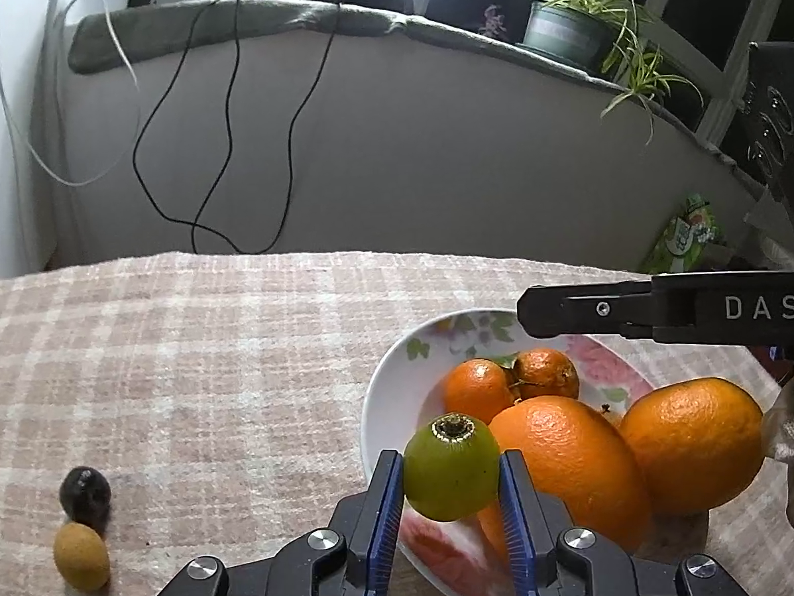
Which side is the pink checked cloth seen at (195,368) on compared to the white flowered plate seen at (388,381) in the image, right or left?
left

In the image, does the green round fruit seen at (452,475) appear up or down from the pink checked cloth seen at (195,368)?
down

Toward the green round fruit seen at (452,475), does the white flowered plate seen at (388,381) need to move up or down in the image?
down

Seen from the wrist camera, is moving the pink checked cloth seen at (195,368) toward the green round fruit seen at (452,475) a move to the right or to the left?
right

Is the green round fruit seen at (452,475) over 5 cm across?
no

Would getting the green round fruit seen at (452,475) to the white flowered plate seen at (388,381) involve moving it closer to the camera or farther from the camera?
farther

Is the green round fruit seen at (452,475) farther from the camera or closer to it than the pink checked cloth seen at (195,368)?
closer

